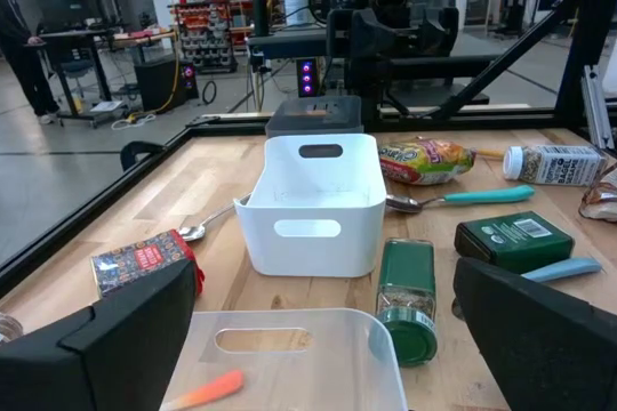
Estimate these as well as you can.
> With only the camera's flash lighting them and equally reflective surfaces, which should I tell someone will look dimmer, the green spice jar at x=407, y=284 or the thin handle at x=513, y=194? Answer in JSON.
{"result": "the thin handle"}
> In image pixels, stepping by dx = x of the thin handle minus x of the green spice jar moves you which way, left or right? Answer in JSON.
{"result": "right"}
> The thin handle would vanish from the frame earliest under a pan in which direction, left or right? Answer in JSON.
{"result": "left"}
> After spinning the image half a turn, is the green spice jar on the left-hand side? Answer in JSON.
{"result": "yes"}
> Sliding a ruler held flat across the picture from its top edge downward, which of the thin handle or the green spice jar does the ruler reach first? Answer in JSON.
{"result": "the thin handle"}
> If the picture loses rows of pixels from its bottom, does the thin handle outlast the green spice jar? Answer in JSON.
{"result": "yes"}
